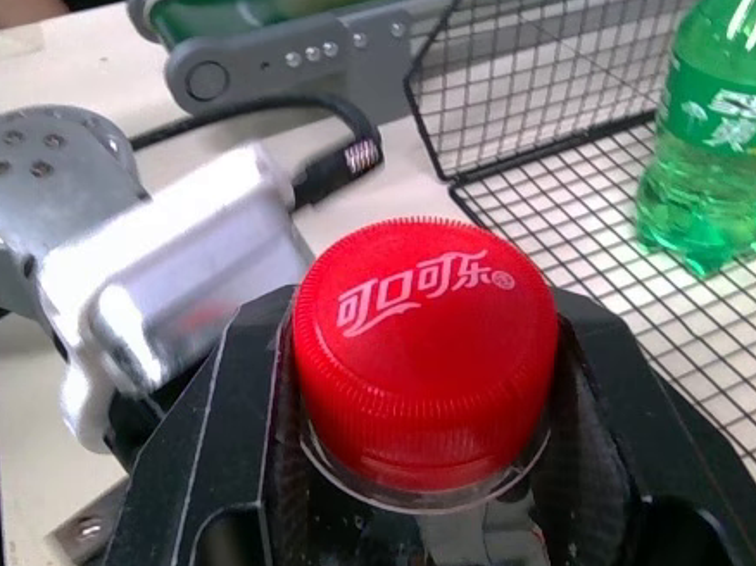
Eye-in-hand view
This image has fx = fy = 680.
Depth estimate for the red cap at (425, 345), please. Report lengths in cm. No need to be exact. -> 7 centimeters from the camera.
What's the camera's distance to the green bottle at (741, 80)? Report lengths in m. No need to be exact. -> Roughly 0.24 meters.
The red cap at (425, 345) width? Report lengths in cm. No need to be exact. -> I'd estimate 3 centimeters.
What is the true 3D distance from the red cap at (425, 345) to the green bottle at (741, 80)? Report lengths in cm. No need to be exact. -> It comes to 23 centimeters.
